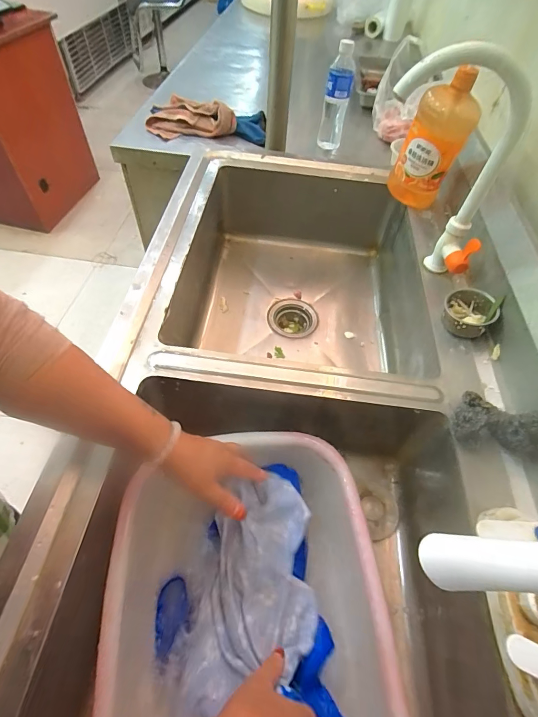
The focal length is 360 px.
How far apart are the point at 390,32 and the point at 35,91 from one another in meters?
1.644

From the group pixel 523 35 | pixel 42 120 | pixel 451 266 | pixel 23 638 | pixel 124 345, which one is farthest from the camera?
pixel 42 120

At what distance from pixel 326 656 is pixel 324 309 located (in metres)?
0.614

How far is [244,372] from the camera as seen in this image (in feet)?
1.623

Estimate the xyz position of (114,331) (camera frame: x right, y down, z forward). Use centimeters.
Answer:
(-21.9, -3.9, 50.8)

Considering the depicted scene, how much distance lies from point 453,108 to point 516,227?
0.238 m

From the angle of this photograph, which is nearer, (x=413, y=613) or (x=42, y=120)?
(x=413, y=613)

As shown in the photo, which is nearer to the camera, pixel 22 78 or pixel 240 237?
pixel 240 237

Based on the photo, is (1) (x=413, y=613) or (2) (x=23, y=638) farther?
(1) (x=413, y=613)

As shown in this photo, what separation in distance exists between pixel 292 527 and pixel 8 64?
209.4 centimetres

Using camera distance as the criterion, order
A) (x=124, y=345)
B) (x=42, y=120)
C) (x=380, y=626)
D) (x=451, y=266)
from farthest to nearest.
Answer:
(x=42, y=120) > (x=451, y=266) > (x=124, y=345) > (x=380, y=626)

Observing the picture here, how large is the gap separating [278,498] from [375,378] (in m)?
0.214

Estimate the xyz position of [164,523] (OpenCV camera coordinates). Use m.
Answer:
(-0.151, 0.236, 0.535)

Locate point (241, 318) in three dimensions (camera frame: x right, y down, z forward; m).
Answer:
(-0.063, -0.092, 0.812)

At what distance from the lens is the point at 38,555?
1.193ft

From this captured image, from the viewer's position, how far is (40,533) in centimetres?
37.2

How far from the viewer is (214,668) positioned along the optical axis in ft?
1.440

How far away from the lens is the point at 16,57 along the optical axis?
4.777 feet

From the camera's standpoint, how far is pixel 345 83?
31.80 inches

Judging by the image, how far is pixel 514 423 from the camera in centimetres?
43.2

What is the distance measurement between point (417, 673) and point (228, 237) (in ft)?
2.927

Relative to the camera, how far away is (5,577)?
0.356m

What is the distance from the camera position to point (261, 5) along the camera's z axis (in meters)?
1.655
